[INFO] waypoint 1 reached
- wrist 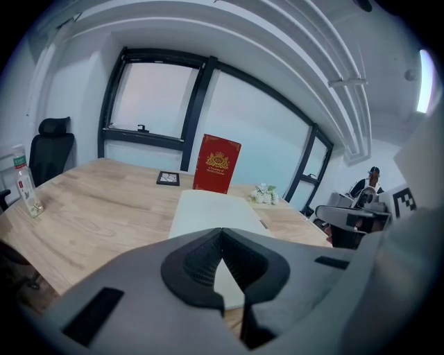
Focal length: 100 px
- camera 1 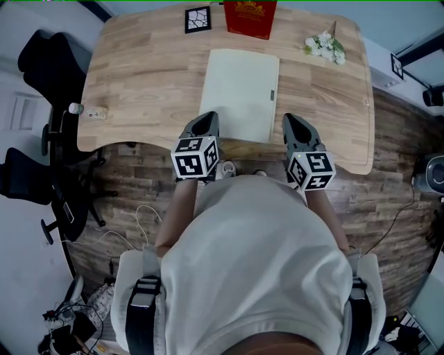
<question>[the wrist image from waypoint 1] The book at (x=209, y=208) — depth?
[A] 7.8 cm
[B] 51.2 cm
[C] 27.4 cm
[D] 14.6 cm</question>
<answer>C</answer>
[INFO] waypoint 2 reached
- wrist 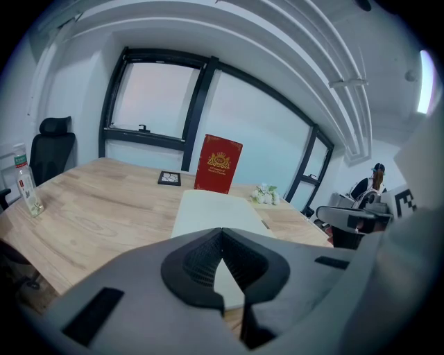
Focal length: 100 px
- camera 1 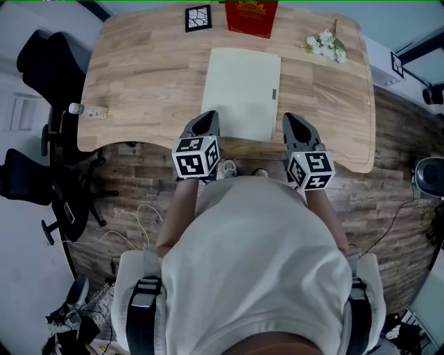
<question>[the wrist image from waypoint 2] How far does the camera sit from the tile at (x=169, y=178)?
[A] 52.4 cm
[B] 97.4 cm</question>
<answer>A</answer>
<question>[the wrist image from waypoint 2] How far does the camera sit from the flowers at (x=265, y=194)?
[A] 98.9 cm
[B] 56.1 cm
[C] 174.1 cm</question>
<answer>B</answer>
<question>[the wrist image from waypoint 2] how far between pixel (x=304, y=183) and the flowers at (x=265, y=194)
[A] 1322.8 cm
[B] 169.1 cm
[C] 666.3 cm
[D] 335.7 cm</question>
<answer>B</answer>
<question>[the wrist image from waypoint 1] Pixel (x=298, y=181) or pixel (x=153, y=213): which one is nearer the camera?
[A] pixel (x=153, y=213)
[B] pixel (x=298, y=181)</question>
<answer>A</answer>
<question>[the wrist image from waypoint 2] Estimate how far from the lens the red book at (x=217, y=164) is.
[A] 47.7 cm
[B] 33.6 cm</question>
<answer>A</answer>
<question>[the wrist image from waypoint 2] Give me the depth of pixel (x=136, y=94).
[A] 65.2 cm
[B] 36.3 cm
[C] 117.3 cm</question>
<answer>A</answer>
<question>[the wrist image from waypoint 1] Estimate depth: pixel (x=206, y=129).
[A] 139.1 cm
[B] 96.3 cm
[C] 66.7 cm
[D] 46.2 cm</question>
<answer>B</answer>
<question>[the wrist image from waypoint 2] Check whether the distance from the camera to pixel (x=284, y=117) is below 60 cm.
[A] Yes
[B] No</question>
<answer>B</answer>
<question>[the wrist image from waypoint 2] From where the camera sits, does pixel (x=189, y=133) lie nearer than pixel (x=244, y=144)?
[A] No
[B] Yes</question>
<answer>B</answer>
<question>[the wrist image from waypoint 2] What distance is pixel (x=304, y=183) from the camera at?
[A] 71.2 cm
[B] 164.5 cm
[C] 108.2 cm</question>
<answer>B</answer>
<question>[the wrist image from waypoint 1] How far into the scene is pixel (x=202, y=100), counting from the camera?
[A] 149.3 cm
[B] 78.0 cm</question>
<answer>B</answer>
